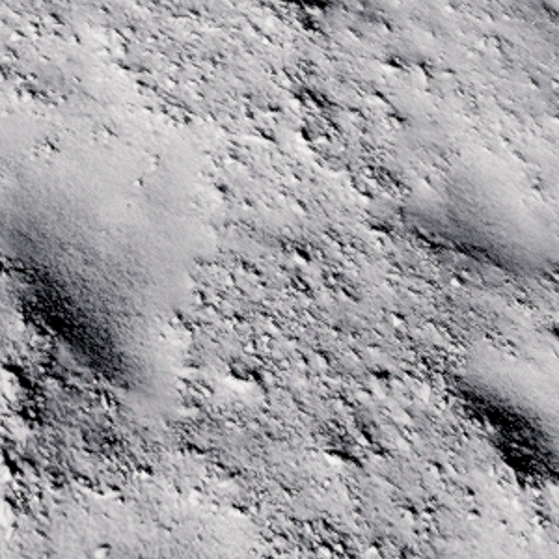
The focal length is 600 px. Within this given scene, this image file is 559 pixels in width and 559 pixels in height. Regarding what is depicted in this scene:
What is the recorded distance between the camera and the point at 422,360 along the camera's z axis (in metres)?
3.49

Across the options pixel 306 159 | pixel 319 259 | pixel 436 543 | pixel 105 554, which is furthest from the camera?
pixel 306 159

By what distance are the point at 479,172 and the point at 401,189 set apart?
2.10 ft

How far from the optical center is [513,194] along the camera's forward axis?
431cm

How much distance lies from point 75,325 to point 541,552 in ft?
8.07

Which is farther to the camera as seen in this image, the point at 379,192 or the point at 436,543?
the point at 379,192

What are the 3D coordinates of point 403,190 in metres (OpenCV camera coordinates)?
(0.78, -0.60, 4.04)

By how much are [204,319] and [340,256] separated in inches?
37.5

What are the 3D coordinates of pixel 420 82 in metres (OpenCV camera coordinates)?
(1.01, -1.48, 4.50)

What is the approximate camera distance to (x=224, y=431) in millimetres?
2966

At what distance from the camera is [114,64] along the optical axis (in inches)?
148

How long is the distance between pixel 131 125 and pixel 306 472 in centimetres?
224

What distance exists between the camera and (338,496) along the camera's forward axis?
2997 mm

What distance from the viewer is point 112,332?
3013 mm

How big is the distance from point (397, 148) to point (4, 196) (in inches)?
102

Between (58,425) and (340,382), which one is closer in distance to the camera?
(58,425)

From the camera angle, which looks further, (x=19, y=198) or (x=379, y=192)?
(x=379, y=192)

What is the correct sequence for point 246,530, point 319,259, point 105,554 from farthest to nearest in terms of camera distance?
point 319,259, point 246,530, point 105,554

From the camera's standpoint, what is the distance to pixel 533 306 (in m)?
3.90

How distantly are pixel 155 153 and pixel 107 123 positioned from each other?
1.21ft

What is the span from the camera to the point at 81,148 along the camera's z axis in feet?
11.3

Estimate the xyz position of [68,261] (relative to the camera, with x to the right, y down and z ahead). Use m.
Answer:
(-1.16, -0.10, 3.11)

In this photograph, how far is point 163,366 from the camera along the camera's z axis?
302cm
